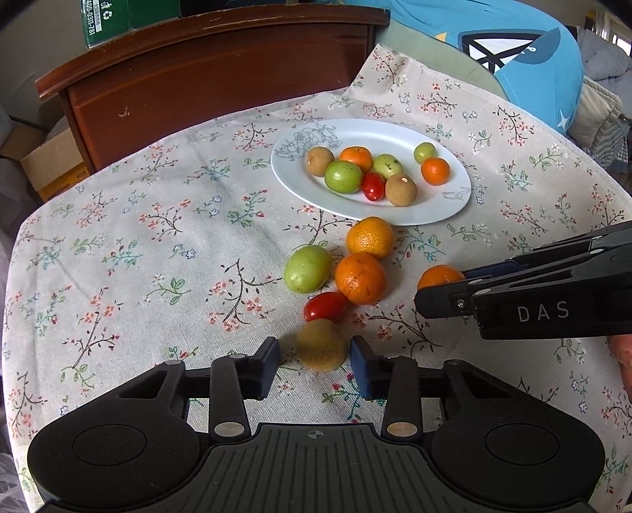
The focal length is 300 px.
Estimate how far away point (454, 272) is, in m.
0.169
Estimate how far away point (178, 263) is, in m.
0.207
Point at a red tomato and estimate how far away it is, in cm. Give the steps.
Location: (324, 306)
Edge pixels: (304, 307), (347, 307)
Apparent size = 347 - 304 = 43 px
Physical size: about 2.6 cm
Depth = focal length * physical size / apparent size = 300 * 2.6 / 43 = 18.1 cm
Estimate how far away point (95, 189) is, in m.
0.267
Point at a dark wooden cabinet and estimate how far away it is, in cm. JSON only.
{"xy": [221, 75], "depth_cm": 29.8}
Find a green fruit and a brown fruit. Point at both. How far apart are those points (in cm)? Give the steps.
Green fruit: at (308, 268), depth: about 18.1 cm
Brown fruit: at (320, 345), depth: about 15.0 cm
Difference in the image plane: about 4.1 cm
Depth difference = 18.1 - 15.0 = 3.1 cm
Total distance = sqrt(difference in the image plane^2 + depth difference^2) = sqrt(4.1^2 + 3.1^2) = 5.1 cm
